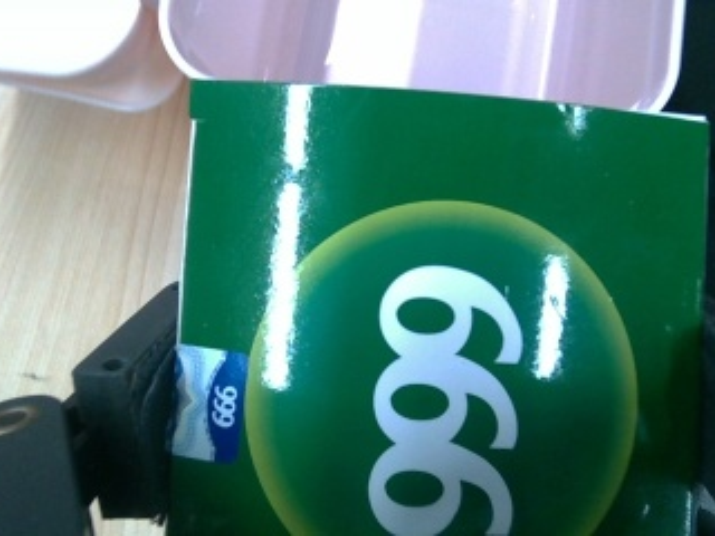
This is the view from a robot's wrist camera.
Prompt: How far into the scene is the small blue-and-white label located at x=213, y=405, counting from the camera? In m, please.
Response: Close to 0.070 metres.

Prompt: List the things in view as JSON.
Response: ["green box", "blue and white label", "pale pink containers", "black gripper", "wooden surface"]

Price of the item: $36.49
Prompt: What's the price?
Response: $36.49

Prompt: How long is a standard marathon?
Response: About 42.2 kilometres

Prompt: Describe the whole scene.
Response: A shiny green box with large white digits inside a yellow-edged circle fills much of the view, with black gripper parts beside it. Pale pinkish plastic containers sit behind it, and a light wooden surface shows on the left.

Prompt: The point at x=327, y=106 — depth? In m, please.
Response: I'd say 0.069 metres.

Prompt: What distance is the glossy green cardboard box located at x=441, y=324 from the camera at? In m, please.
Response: It's about 0.068 metres away.

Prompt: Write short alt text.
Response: A glossy green box with big white digits next to a black gripper, with pale plastic containers behind.

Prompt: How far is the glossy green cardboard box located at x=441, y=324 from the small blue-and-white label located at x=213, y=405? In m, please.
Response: The distance is about 0.034 metres.

